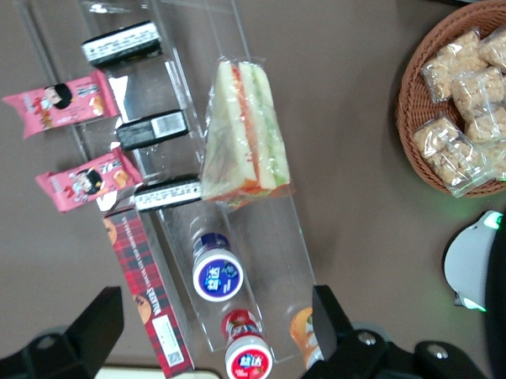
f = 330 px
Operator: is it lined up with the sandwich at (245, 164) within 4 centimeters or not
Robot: No.
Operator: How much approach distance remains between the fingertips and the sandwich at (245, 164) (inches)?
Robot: 4.0
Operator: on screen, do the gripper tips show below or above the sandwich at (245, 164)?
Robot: Below.
